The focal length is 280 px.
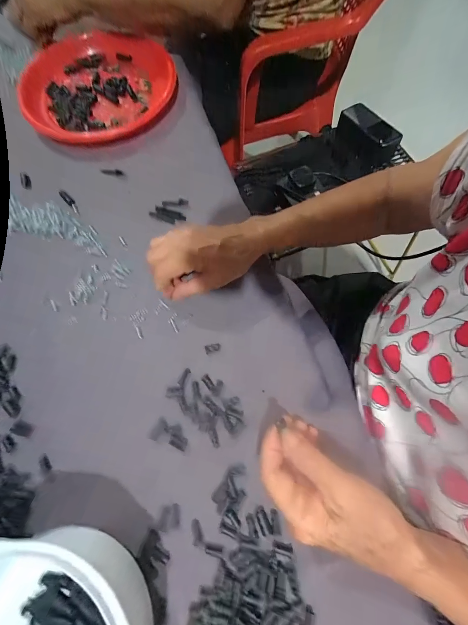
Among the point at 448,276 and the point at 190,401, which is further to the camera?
the point at 190,401

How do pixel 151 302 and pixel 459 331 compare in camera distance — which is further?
pixel 151 302

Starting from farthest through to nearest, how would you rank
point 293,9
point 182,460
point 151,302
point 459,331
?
1. point 293,9
2. point 151,302
3. point 182,460
4. point 459,331

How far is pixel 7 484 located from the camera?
0.259m

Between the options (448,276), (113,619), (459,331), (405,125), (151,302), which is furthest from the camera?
(405,125)

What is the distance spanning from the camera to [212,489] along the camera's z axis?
25.5 cm

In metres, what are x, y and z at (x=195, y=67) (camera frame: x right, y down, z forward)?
(-0.071, -0.451, 0.516)

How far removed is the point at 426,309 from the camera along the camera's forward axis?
9.97 inches

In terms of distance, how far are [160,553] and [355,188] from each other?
1.321 feet

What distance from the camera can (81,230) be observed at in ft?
1.154

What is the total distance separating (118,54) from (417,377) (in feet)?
2.034

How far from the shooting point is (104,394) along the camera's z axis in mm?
289

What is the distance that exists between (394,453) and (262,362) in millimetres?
159

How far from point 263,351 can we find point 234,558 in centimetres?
18.4

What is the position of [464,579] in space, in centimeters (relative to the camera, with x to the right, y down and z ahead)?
(16.1, 18.5, 19.5)

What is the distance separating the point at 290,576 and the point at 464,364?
22.2 cm

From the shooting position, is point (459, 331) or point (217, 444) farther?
point (217, 444)

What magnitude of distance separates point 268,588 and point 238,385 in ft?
0.541

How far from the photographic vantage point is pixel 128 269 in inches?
13.04

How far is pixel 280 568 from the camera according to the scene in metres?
0.237

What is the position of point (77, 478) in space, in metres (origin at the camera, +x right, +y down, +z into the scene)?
(-0.148, 0.157, 0.265)

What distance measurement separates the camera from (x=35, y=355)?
298 mm

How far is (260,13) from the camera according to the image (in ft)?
1.582
